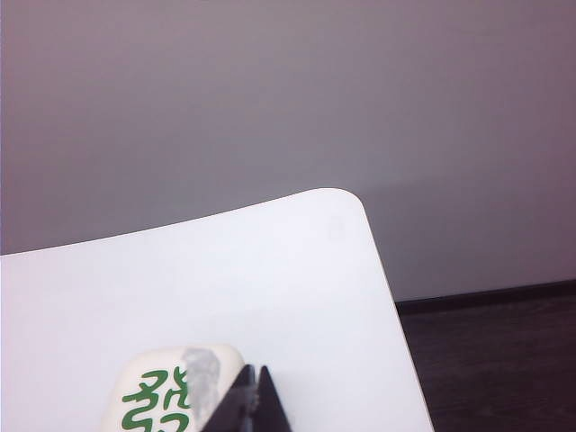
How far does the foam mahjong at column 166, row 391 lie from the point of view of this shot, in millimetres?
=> Approx. 307 mm
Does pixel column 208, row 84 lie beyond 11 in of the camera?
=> Yes
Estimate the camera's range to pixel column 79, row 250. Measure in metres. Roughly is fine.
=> Approx. 0.48 m
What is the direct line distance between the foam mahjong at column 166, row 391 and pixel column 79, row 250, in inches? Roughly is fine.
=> Approx. 10 in
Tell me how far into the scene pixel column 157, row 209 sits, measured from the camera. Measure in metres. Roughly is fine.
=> Approx. 0.86 m
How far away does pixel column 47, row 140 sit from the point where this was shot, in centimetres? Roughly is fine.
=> Approx. 74 cm
